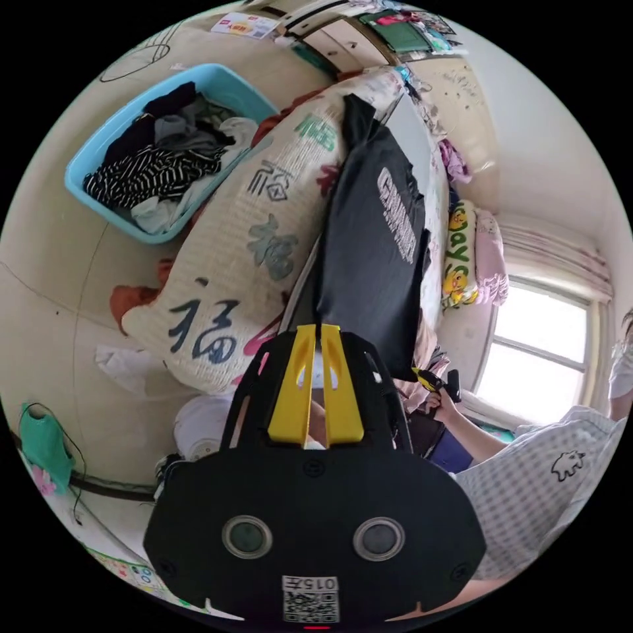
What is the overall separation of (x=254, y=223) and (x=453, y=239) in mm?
2286

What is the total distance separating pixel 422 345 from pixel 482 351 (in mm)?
1697

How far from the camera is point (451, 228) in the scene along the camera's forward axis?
5.571 feet

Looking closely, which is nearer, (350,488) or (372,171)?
(350,488)

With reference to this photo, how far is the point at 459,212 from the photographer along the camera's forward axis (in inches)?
64.46

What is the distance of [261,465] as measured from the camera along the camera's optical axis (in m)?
0.05

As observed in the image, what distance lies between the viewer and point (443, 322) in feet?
7.32

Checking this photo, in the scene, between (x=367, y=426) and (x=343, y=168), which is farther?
(x=343, y=168)

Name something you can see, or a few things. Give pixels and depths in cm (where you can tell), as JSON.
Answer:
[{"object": "black short sleeve shirt", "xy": [372, 244]}, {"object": "patterned bed cover", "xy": [257, 224], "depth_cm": 30.1}]

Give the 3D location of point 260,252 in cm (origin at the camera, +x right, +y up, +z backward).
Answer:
(-10.8, 13.1, -31.6)

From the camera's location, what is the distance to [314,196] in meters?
0.37

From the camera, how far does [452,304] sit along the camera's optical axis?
1978 mm

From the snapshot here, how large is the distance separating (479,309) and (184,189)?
9.889 feet

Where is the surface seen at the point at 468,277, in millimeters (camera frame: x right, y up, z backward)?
(1567, 484, -1531)

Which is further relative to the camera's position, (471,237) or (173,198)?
(471,237)

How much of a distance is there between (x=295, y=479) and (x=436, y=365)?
164.9 cm

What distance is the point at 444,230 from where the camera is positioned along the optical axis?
5.011 feet

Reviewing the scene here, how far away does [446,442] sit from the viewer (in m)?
1.13
